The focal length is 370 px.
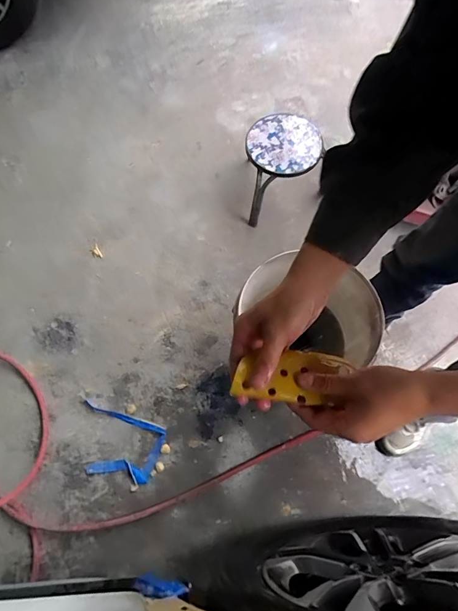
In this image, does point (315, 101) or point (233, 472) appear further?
point (315, 101)

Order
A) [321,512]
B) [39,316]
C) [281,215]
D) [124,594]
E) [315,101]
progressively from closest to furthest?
[124,594] < [321,512] < [39,316] < [281,215] < [315,101]

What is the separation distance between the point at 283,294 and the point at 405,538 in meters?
0.73

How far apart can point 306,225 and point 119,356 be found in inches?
27.78

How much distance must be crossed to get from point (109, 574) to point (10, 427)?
45.1 centimetres

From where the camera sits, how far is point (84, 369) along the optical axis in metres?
1.05

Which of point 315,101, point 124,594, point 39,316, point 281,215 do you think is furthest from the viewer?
point 315,101

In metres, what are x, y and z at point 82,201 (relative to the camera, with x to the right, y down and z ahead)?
(-0.475, -0.339, 1.199)

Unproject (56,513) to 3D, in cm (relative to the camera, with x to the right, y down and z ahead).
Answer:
(-43.2, 52.3, 93.0)

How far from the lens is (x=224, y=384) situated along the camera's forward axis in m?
1.04

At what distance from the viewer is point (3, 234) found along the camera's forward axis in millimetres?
1187

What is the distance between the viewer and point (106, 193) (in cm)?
120.8

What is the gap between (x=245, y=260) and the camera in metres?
1.16

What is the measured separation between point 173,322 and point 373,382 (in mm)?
817

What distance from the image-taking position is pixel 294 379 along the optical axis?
386mm

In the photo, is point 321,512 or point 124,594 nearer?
point 124,594

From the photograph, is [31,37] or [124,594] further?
[31,37]

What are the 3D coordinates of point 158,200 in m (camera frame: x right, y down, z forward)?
(-0.233, -0.347, 1.217)

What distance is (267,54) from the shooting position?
141.8cm

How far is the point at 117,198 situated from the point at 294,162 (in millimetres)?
572

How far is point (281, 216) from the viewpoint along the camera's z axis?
122.2 cm

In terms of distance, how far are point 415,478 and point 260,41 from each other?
159.1cm

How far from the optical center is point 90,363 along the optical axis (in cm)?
105.9
